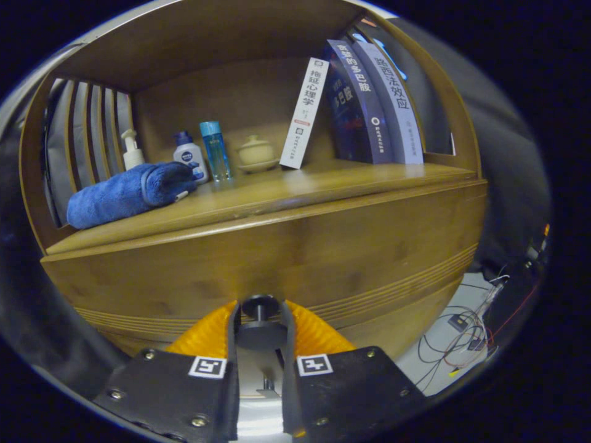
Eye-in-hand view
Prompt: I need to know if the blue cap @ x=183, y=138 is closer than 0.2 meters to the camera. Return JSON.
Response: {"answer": false}

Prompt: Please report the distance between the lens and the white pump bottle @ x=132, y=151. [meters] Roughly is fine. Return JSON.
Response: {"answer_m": 0.29}

